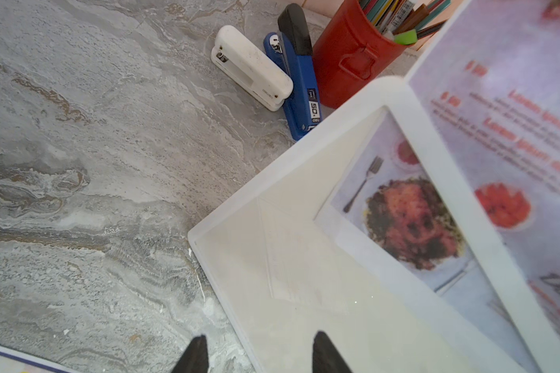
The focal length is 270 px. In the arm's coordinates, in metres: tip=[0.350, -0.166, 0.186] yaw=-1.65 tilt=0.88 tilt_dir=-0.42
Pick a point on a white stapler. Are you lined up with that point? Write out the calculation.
White stapler: at (239, 58)
Going straight down, the gripper lands at: (190, 314)
Gap right in the picture ≈ 0.026 m
Gap up in the picture ≈ 0.254 m
Picture right, in the arm's axes = (cos(yaw), sin(yaw)) = (cos(-1.65), sin(-1.65)) = (-0.079, -0.997)
Picture up, in the arm's axes = (-sin(yaw), cos(yaw)) = (0.997, -0.079)
Move = gap right × picture right + gap up × picture up = 0.026 × (-0.079, -0.997) + 0.254 × (0.997, -0.079) = (0.251, -0.046) m
Goal = tip + move = (0.350, -0.166) + (0.251, -0.046) = (0.601, -0.212) m
Distance to move = √(0.251² + (-0.046)²) = 0.255 m
Lined up (within 0.02 m)? 0.255 ≥ 0.02, so no
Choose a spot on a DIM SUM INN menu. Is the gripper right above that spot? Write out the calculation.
DIM SUM INN menu: at (527, 83)
Going straight down, the gripper lands at: (190, 314)
Gap right in the picture ≈ 0.063 m
Gap up in the picture ≈ 0.074 m
Picture right, in the arm's axes = (cos(yaw), sin(yaw)) = (cos(-1.65), sin(-1.65)) = (-0.079, -0.997)
Picture up, in the arm's axes = (-sin(yaw), cos(yaw)) = (0.997, -0.079)
Move = gap right × picture right + gap up × picture up = 0.063 × (-0.079, -0.997) + 0.074 × (0.997, -0.079) = (0.069, -0.069) m
Goal = tip + move = (0.350, -0.166) + (0.069, -0.069) = (0.419, -0.235) m
Distance to move = √(0.069² + (-0.069)²) = 0.098 m
Lined up (within 0.02 m)? 0.098 ≥ 0.02, so no
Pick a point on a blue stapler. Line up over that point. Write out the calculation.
Blue stapler: at (288, 50)
Going straight down, the gripper lands at: (190, 314)
Gap right in the picture ≈ 0.086 m
Gap up in the picture ≈ 0.281 m
Picture right, in the arm's axes = (cos(yaw), sin(yaw)) = (cos(-1.65), sin(-1.65)) = (-0.079, -0.997)
Picture up, in the arm's axes = (-sin(yaw), cos(yaw)) = (0.997, -0.079)
Move = gap right × picture right + gap up × picture up = 0.086 × (-0.079, -0.997) + 0.281 × (0.997, -0.079) = (0.273, -0.108) m
Goal = tip + move = (0.350, -0.166) + (0.273, -0.108) = (0.623, -0.274) m
Distance to move = √(0.273² + (-0.108)²) = 0.294 m
Already lined up (within 0.02 m)? 0.294 ≥ 0.02, so no
